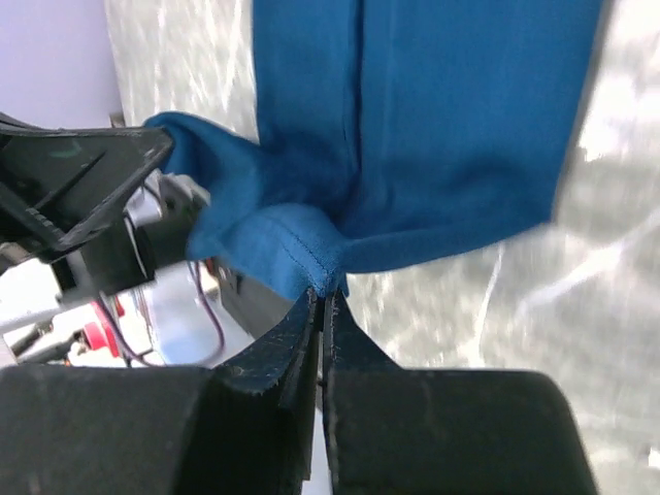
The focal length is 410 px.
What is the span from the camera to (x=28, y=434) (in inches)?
1.19

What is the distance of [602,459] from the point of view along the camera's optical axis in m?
0.193

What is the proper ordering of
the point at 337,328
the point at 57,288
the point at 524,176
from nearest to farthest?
1. the point at 337,328
2. the point at 524,176
3. the point at 57,288

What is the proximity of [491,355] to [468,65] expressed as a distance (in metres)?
0.151

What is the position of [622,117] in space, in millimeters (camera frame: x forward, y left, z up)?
(145, -103, 47)

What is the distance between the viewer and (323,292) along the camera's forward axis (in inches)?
5.36

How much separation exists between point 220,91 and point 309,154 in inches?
5.68

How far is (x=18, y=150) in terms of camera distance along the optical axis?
0.221 meters

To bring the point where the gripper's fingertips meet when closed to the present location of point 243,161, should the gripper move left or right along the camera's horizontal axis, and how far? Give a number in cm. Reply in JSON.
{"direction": "left", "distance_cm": 5.0}

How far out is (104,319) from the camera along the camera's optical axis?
1310 millimetres

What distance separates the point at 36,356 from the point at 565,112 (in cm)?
146.5

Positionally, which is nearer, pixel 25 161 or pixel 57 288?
pixel 25 161

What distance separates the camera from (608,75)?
14.5 centimetres

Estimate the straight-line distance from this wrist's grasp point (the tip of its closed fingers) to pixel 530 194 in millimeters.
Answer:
101

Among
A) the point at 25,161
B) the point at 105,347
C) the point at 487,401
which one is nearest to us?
the point at 487,401

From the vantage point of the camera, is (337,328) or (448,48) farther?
(448,48)

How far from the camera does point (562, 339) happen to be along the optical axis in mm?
190

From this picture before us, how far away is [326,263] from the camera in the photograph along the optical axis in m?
0.149

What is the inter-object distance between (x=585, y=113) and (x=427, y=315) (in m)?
0.142

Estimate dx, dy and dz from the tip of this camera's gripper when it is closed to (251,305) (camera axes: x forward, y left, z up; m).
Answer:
(0.293, 0.090, -0.047)

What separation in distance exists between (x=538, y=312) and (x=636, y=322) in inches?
1.57

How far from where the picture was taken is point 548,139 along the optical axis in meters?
0.162

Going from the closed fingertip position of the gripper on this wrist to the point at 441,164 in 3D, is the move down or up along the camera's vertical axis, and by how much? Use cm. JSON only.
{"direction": "up", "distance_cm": 5.9}

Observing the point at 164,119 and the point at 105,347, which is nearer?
the point at 164,119

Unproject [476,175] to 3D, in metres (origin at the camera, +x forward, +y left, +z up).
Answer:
(0.190, -0.065, 0.033)

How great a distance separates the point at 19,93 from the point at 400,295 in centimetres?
59.5

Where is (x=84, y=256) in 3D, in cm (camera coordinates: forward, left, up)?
(38.6, 24.4, -1.0)
